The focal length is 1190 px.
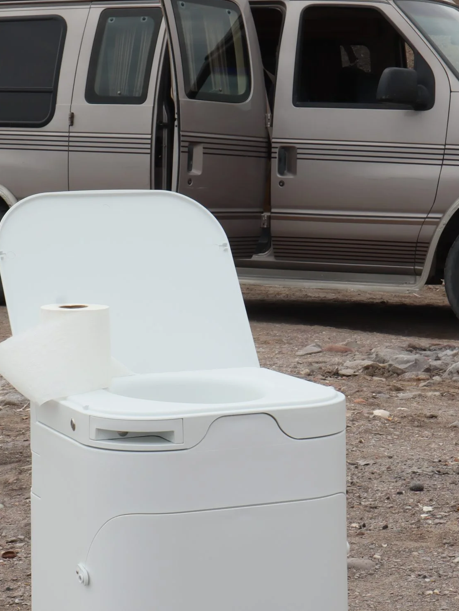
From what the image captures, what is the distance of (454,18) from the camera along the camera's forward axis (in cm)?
815

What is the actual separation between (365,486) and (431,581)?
0.93 m

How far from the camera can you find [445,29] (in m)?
7.98

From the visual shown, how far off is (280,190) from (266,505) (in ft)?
18.4

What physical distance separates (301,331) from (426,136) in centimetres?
148

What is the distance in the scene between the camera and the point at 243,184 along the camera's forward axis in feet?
25.6

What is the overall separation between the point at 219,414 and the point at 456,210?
18.2 ft

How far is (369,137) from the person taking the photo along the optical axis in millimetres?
7798

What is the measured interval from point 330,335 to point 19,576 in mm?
4319

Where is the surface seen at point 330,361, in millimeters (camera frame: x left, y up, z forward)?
(-574, -318, 6737)

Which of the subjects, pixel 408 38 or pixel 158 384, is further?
pixel 408 38

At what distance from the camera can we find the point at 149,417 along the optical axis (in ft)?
7.83

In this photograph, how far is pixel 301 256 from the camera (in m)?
8.07

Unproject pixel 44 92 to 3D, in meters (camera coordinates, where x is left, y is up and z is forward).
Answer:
(1.31, 1.50, 8.48)

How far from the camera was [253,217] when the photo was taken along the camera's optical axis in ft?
26.1

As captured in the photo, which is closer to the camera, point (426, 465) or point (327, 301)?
point (426, 465)

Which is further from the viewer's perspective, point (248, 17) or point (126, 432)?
point (248, 17)

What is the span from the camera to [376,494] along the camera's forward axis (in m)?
4.47

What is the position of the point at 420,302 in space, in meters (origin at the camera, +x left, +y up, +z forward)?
(-1.56, 0.02, 9.73)

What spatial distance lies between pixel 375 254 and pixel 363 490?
141 inches

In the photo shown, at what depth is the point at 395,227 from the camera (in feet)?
25.5

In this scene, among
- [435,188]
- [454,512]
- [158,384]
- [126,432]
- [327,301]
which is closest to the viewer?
[126,432]

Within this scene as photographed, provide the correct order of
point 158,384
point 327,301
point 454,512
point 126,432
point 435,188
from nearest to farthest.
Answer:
1. point 126,432
2. point 158,384
3. point 454,512
4. point 435,188
5. point 327,301
